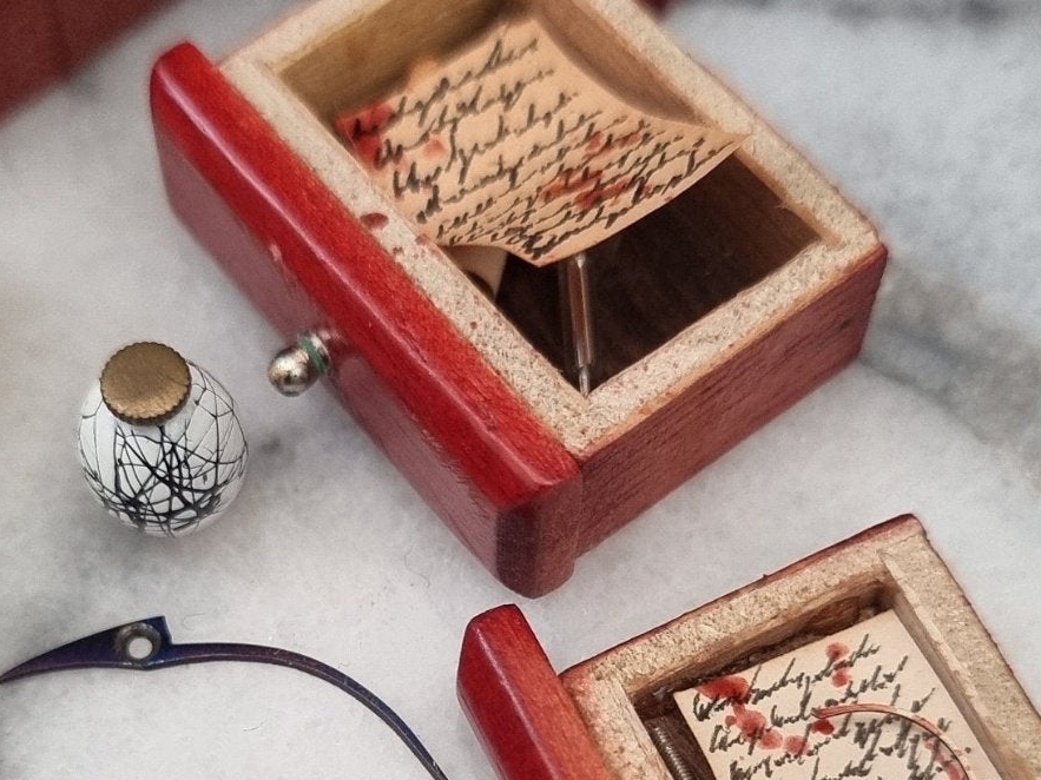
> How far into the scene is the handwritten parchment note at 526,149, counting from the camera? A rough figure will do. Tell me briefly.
About 0.13 meters from the camera.
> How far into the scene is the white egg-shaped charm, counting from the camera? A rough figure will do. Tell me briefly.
About 0.12 meters from the camera.
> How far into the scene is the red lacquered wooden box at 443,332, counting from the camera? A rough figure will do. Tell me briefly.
About 0.12 meters from the camera.
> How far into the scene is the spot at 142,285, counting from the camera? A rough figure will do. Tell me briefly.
About 0.14 meters from the camera.
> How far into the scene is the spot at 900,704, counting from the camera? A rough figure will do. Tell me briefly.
About 0.12 meters from the camera.
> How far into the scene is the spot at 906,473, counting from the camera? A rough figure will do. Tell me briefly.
About 0.13 meters from the camera.
